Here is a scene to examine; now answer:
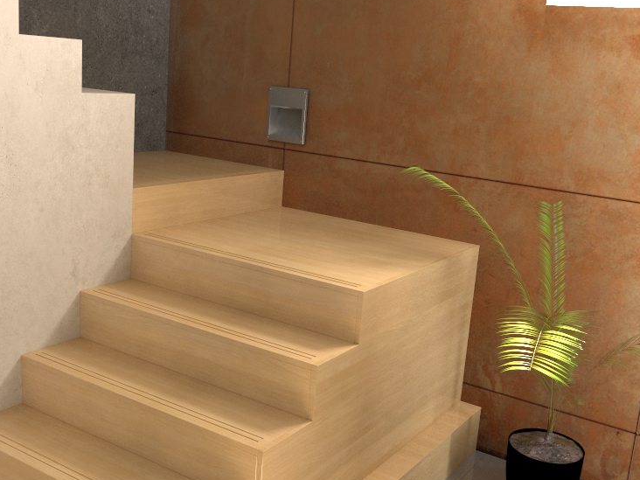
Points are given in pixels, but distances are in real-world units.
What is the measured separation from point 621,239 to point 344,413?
4.32ft

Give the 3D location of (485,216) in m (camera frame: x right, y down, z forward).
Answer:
(0.71, -0.10, 3.29)

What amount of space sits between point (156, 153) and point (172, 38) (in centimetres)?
61

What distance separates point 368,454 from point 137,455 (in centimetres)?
81

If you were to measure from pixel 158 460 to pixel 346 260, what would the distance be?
972mm

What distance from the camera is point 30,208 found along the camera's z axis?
8.62 ft

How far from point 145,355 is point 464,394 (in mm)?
1487

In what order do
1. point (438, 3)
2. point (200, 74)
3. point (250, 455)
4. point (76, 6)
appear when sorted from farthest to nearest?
1. point (200, 74)
2. point (76, 6)
3. point (438, 3)
4. point (250, 455)

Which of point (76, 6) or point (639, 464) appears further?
point (76, 6)

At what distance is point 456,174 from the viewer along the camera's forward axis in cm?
333

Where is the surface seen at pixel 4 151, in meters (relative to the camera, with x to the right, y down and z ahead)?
(-1.01, -0.28, 2.51)

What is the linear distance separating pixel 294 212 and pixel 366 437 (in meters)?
1.35

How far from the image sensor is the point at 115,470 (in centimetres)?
235

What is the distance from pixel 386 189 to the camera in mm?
3530

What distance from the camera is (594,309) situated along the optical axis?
122 inches

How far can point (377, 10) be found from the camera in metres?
3.43

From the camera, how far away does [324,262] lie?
9.28 ft

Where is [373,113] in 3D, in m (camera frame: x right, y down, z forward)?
(0.24, -0.57, 3.51)

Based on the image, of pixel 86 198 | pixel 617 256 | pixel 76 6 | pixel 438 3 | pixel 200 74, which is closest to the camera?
pixel 86 198

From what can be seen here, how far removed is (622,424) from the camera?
3097 millimetres

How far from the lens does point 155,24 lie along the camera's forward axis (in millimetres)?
4017

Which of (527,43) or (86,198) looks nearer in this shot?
(86,198)

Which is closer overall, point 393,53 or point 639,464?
point 639,464
